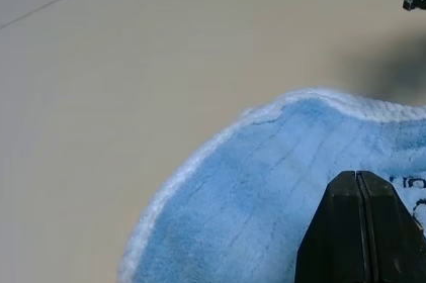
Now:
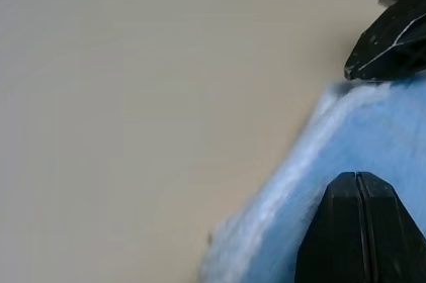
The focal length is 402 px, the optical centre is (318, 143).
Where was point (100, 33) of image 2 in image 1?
[64, 73]
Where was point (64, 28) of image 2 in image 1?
[32, 70]
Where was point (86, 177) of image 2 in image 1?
[51, 188]
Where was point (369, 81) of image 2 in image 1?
moved
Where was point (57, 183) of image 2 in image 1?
[27, 195]
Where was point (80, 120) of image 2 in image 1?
[46, 145]
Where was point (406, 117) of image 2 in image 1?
[295, 122]
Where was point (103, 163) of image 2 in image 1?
[65, 177]
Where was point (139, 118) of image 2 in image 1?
[95, 140]
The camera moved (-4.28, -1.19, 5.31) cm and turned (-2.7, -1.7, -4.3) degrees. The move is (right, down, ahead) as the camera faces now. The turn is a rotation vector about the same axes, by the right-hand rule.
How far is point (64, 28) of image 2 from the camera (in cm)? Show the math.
In image 1: (32, 70)
Lens distortion: small
With the camera's turn undone = (32, 70) rotated by (2.7, 1.7, 4.3) degrees = (53, 31)
Disparity in x = 53 - 64 = -11 px
Pixels from centre = 53 - 318 = -265 px
Depth = (focal length × move right - pixels from centre × move ahead) / disparity = (402 × (-4.28) - (-265) × 5.31) / (-11) = (-1720.56 - (-1407.15)) / (-11) = -313.41 / (-11) = 28.5 cm
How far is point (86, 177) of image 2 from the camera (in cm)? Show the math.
In image 1: (51, 188)
Lens distortion: small
With the camera's turn undone = (51, 188) rotated by (2.7, 1.7, 4.3) degrees = (67, 149)
Disparity in y = 149 - 177 = -28 px
Pixels from centre = 149 - 143 = 6 px
Depth = (focal length × move down - pixels from centre × move ahead) / disparity = (402 × (-1.19) - 6 × 5.31) / (-28) = (-478.38 - 31.86) / (-28) = -510.24 / (-28) = 18.2 cm
